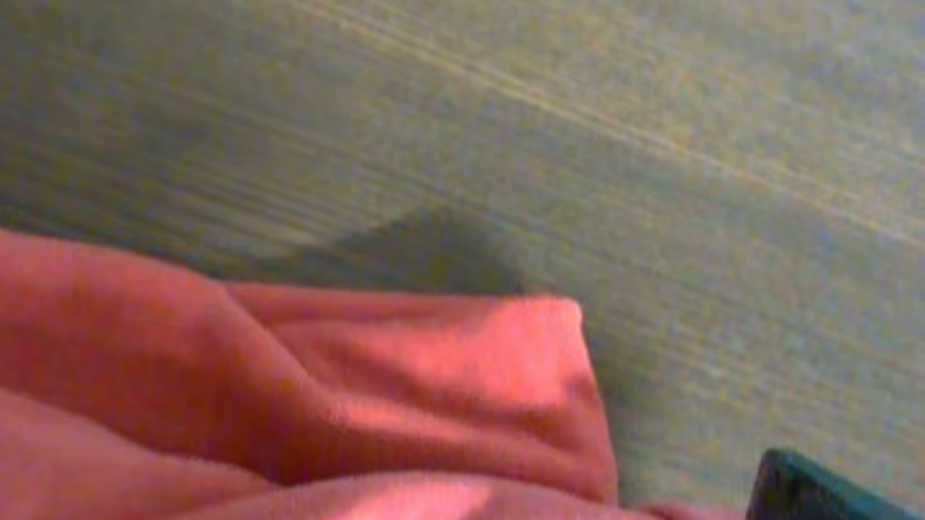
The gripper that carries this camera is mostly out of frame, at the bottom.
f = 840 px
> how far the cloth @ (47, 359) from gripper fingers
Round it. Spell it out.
four inches
